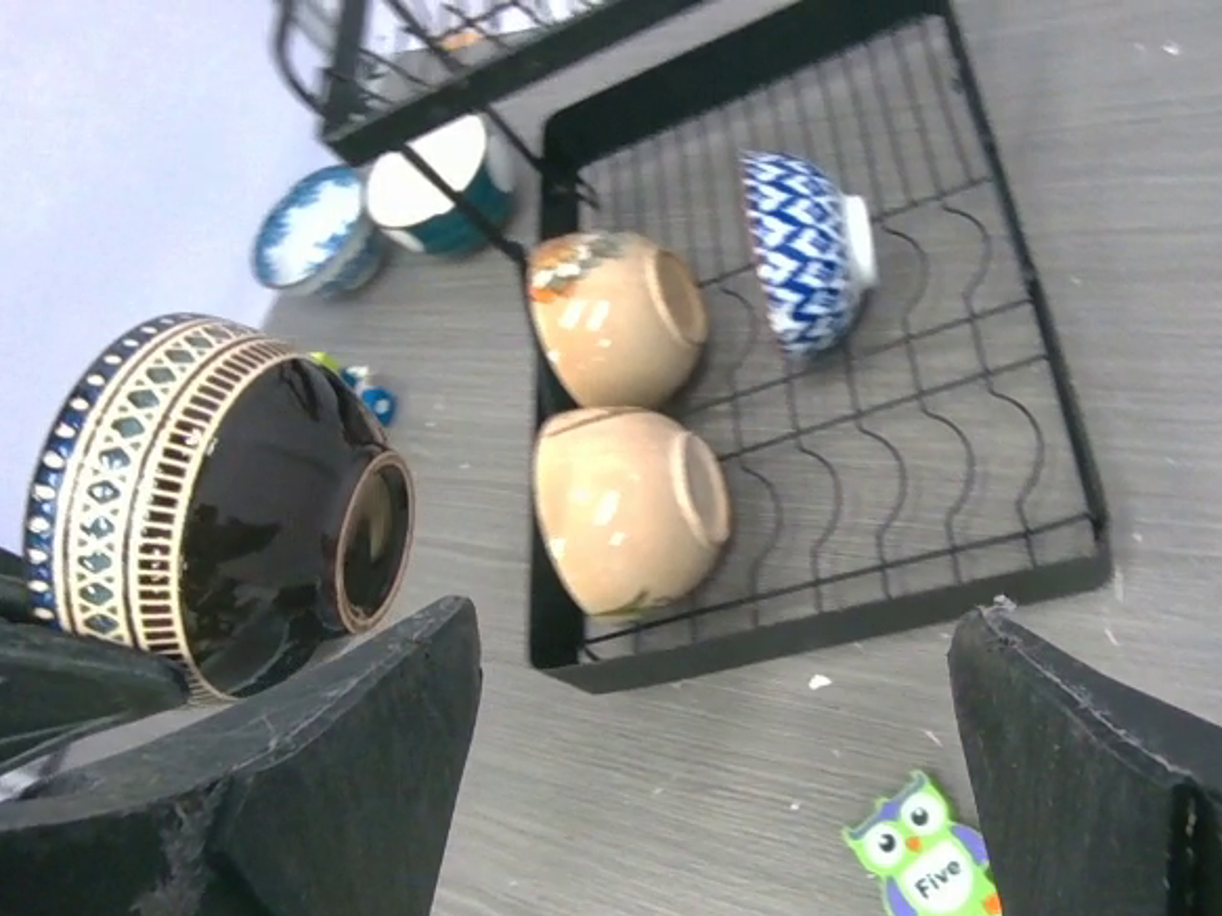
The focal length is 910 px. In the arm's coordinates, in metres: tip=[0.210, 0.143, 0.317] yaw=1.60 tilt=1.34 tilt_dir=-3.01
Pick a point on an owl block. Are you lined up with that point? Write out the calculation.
Owl block: pixel (923, 854)
Going straight down, the gripper lands at: (1003, 825)
Offset right in the picture ≈ -0.034 m
Offset up in the picture ≈ -0.011 m
Picture right, in the arm's axes = (cos(yaw), sin(yaw)) = (cos(1.60), sin(1.60)) = (-0.029, 1.000)
Picture up, in the arm's axes = (-sin(yaw), cos(yaw)) = (-1.000, -0.029)
Move = offset right × picture right + offset up × picture up = -0.034 × (-0.029, 1.000) + (-0.011) × (-1.000, -0.029) = (0.012, -0.034) m
Goal = tip + move = (0.210, 0.143) + (0.012, -0.034) = (0.222, 0.109) m
Distance to move = √(0.012² + (-0.034)²) = 0.036 m
Lined up (within 0.02 m)? 0.036 ≥ 0.02, so no
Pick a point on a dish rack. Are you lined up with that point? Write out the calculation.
Dish rack: pixel (917, 497)
Going straight down, the gripper lands at: (1003, 825)
Offset right in the picture ≈ -0.021 m
Offset up in the picture ≈ 0.164 m
Picture right, in the arm's axes = (cos(yaw), sin(yaw)) = (cos(1.60), sin(1.60)) = (-0.029, 1.000)
Picture up, in the arm's axes = (-sin(yaw), cos(yaw)) = (-1.000, -0.029)
Move = offset right × picture right + offset up × picture up = -0.021 × (-0.029, 1.000) + 0.164 × (-1.000, -0.029) = (-0.163, -0.026) m
Goal = tip + move = (0.210, 0.143) + (-0.163, -0.026) = (0.047, 0.117) m
Distance to move = √((-0.163)² + (-0.026)²) = 0.165 m
Lined up (within 0.02 m)? 0.165 ≥ 0.02, so no
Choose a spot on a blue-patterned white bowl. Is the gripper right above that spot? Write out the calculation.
Blue-patterned white bowl: pixel (805, 219)
Going straight down, the gripper lands at: (1003, 825)
Offset right in the picture ≈ -0.042 m
Offset up in the picture ≈ 0.277 m
Picture right, in the arm's axes = (cos(yaw), sin(yaw)) = (cos(1.60), sin(1.60)) = (-0.029, 1.000)
Picture up, in the arm's axes = (-sin(yaw), cos(yaw)) = (-1.000, -0.029)
Move = offset right × picture right + offset up × picture up = -0.042 × (-0.029, 1.000) + 0.277 × (-1.000, -0.029) = (-0.276, -0.050) m
Goal = tip + move = (0.210, 0.143) + (-0.276, -0.050) = (-0.066, 0.093) m
Distance to move = √((-0.276)² + (-0.050)²) = 0.280 m
Lined up (within 0.02 m)? 0.280 ≥ 0.02, so no
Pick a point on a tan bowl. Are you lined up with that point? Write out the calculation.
Tan bowl: pixel (627, 476)
Going straight down, the gripper lands at: (1003, 825)
Offset right in the picture ≈ -0.136 m
Offset up in the picture ≈ 0.153 m
Picture right, in the arm's axes = (cos(yaw), sin(yaw)) = (cos(1.60), sin(1.60)) = (-0.029, 1.000)
Picture up, in the arm's axes = (-sin(yaw), cos(yaw)) = (-1.000, -0.029)
Move = offset right × picture right + offset up × picture up = -0.136 × (-0.029, 1.000) + 0.153 × (-1.000, -0.029) = (-0.149, -0.140) m
Goal = tip + move = (0.210, 0.143) + (-0.149, -0.140) = (0.061, 0.003) m
Distance to move = √((-0.149)² + (-0.140)²) = 0.204 m
Lined up (within 0.02 m)? 0.204 ≥ 0.02, so no
